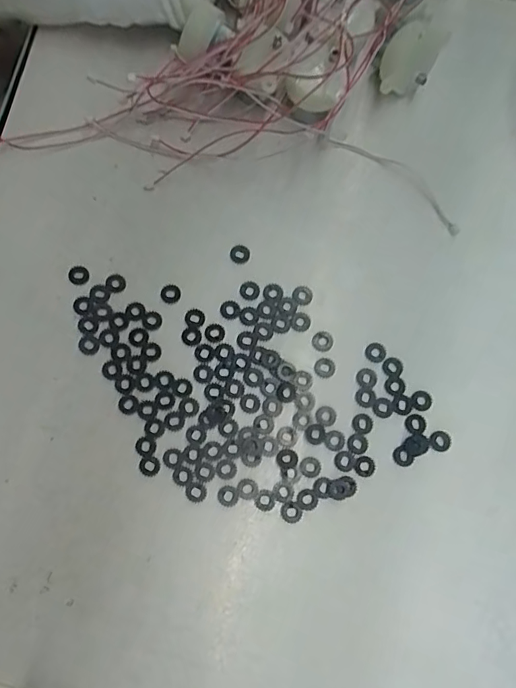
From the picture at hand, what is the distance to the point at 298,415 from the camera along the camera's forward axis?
258 mm

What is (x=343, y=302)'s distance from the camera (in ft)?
0.908

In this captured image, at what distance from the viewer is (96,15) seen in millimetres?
291

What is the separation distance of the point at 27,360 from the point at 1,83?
0.604 meters

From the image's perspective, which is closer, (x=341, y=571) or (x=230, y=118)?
(x=341, y=571)

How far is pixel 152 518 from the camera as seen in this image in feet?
0.775

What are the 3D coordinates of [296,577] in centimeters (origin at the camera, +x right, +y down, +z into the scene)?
(1.9, 11.4, 23.5)

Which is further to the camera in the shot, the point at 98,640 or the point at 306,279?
the point at 306,279

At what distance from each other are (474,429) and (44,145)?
27.8 centimetres

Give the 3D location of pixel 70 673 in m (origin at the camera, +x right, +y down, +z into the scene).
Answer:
(-0.087, 0.154, 0.211)

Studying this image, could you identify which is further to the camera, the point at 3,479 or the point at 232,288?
the point at 232,288

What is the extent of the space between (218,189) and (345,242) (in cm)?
7.7

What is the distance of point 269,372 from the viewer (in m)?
0.262

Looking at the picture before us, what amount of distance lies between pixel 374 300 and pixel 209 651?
195 millimetres

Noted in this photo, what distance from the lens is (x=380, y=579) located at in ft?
0.782

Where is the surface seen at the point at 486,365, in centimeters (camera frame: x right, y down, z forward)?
(11.8, 1.3, 27.4)

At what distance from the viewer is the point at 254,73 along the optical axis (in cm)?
28.1

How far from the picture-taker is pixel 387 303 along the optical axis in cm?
27.9

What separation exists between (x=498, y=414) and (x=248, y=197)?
0.177 m

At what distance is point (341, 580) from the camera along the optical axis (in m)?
0.237

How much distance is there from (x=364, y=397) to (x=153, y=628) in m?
0.155
